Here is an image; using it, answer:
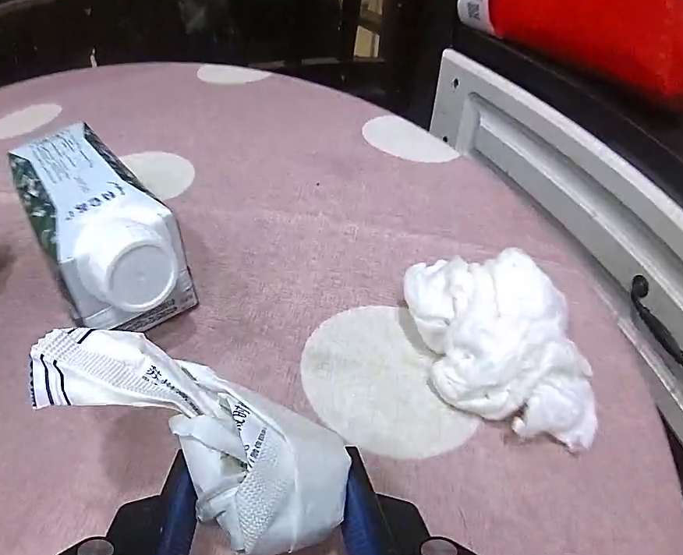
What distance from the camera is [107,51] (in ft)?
2.89

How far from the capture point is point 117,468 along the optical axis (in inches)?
5.28

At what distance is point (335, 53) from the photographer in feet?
3.69

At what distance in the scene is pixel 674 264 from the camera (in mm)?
322

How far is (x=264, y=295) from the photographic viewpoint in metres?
0.20

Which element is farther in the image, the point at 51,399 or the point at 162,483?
the point at 162,483

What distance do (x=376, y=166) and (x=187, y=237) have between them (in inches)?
4.99

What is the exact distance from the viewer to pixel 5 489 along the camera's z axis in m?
0.12

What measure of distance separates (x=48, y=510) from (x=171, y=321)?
0.292 ft

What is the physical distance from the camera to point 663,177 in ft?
1.07

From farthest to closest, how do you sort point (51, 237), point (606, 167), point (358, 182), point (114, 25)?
1. point (114, 25)
2. point (606, 167)
3. point (358, 182)
4. point (51, 237)

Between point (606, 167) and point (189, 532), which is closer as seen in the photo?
point (189, 532)

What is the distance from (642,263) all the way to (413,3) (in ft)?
2.99

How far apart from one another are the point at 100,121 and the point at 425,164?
243mm

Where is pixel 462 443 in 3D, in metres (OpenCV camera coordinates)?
(0.044, 0.056, 0.157)

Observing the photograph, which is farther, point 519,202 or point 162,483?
point 519,202

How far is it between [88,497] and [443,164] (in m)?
0.27

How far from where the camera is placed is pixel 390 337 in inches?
7.45

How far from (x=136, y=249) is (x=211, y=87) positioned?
284 millimetres

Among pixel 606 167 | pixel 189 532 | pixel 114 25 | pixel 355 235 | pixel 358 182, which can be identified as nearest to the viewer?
pixel 189 532

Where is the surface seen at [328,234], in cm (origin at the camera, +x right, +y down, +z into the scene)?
(-0.6, -2.1, 23.5)

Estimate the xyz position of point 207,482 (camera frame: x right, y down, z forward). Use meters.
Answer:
(-0.028, 0.043, 0.091)

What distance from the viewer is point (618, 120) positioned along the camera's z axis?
35.6 cm
